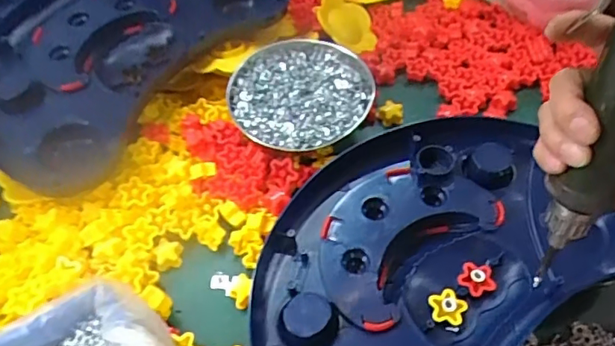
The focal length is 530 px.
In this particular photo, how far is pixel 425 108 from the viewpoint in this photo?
1.746 feet

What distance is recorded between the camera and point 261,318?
371 millimetres

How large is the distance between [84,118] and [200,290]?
0.595 ft

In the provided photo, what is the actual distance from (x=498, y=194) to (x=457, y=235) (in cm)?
5.0

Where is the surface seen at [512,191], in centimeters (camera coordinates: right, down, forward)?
(16.8, 1.5, 43.3)

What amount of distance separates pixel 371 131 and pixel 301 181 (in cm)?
9.5

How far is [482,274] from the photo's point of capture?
394mm

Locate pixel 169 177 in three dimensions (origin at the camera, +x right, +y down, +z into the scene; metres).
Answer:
(-0.117, 0.003, 0.446)

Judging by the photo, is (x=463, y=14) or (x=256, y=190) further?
(x=463, y=14)

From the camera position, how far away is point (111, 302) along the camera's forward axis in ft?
1.16

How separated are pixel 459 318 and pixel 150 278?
0.764ft

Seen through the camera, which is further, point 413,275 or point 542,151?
point 413,275

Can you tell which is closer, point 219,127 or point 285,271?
point 285,271

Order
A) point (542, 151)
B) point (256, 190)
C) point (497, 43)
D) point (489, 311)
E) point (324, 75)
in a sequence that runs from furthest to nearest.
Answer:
point (497, 43) → point (324, 75) → point (256, 190) → point (489, 311) → point (542, 151)

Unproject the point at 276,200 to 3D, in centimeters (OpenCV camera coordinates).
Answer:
(-2.6, 2.3, 44.3)

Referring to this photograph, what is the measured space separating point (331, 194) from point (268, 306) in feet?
0.35

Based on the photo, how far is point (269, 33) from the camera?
1.831 feet

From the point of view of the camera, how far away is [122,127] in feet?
1.53

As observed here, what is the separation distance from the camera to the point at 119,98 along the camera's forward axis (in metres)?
0.48

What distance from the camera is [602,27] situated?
282 mm

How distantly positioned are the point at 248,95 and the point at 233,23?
134mm

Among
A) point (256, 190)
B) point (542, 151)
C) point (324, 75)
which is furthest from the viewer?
point (324, 75)

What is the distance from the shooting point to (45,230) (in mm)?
409
